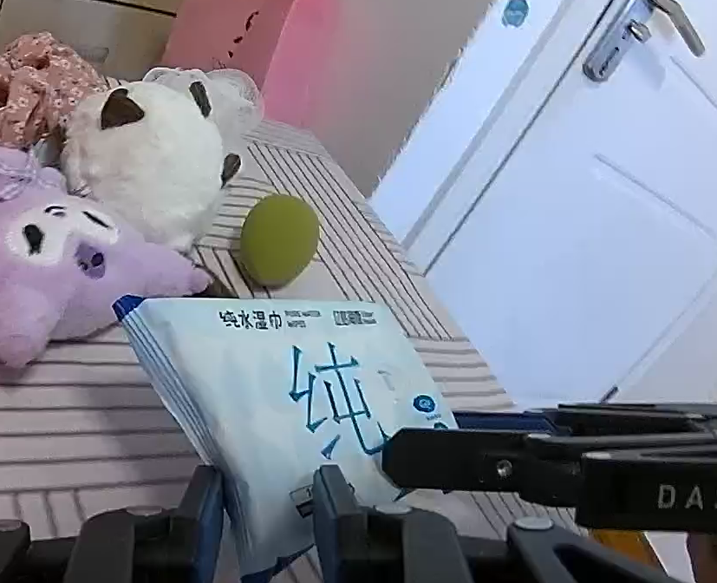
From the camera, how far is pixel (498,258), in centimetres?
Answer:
About 91.4 centimetres from the camera.
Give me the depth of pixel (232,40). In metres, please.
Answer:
Its depth is about 0.860 metres.
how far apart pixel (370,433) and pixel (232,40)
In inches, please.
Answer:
Somewhere around 31.6 inches.
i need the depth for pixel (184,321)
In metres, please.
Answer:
The camera is 0.162 metres from pixel (184,321).
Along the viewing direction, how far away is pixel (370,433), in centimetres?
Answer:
About 18.7 centimetres.
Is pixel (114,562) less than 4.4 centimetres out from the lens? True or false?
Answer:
False
